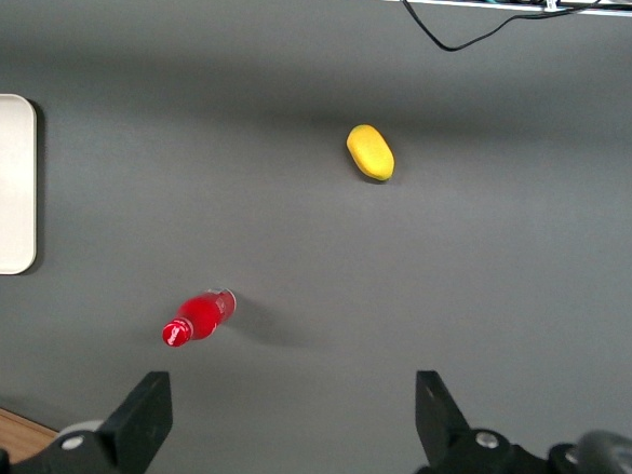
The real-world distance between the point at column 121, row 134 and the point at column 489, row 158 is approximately 21.4 in.
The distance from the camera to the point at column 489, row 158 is 24.5 in.
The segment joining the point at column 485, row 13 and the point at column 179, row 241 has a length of 21.9 in.
